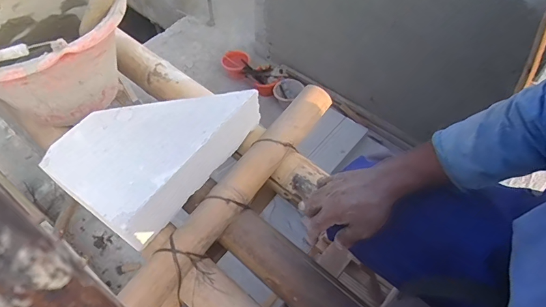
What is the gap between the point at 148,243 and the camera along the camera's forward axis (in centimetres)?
63.8

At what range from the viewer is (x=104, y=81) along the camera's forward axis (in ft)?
2.471

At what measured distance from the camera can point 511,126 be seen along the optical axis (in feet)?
1.309

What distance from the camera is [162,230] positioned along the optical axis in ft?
2.150

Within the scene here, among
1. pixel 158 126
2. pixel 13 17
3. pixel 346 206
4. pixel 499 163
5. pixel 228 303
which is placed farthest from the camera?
pixel 13 17

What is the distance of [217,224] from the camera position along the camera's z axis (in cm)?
63.6

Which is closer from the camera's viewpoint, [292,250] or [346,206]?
[346,206]

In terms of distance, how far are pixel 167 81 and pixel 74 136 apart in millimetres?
265

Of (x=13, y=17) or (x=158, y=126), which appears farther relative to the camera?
(x=13, y=17)

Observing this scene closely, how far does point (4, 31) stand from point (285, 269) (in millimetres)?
689

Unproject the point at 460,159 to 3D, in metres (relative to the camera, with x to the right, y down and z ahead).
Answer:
(0.206, 0.006, 0.434)

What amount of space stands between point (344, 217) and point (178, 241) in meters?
0.273

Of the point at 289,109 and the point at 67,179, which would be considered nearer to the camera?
the point at 67,179

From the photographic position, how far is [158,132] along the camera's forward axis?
0.642 meters

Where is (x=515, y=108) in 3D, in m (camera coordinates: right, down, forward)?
(0.246, -0.045, 0.399)

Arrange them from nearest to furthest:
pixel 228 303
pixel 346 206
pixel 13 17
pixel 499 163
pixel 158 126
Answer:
pixel 499 163, pixel 346 206, pixel 228 303, pixel 158 126, pixel 13 17

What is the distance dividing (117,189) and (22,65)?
0.233 metres

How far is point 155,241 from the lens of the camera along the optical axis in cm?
64.4

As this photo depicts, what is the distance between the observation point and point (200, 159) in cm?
65.8

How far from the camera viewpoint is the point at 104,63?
0.741 m

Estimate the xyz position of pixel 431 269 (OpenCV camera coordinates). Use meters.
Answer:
(0.213, 0.155, 0.528)

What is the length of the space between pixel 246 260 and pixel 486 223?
1.150 ft

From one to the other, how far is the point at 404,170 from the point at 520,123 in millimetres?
128
